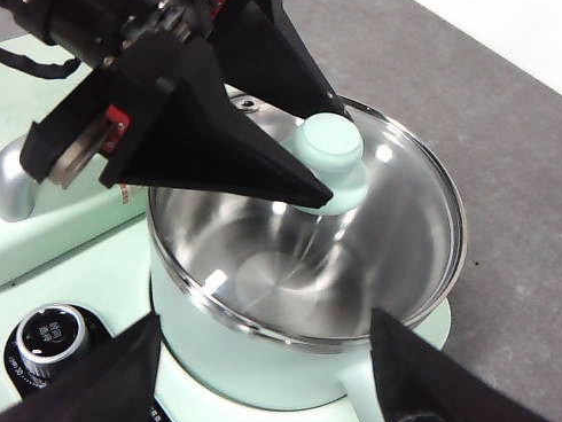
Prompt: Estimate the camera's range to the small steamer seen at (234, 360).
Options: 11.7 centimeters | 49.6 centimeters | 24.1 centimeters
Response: 24.1 centimeters

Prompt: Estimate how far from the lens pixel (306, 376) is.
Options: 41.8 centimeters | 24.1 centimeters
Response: 24.1 centimeters

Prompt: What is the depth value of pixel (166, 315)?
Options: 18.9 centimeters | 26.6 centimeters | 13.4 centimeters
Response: 26.6 centimeters

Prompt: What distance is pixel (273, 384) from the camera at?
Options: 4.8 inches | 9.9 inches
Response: 9.9 inches

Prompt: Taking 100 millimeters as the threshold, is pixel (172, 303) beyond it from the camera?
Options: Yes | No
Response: Yes

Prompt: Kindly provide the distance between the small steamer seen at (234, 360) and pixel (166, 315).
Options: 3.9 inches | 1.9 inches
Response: 1.9 inches

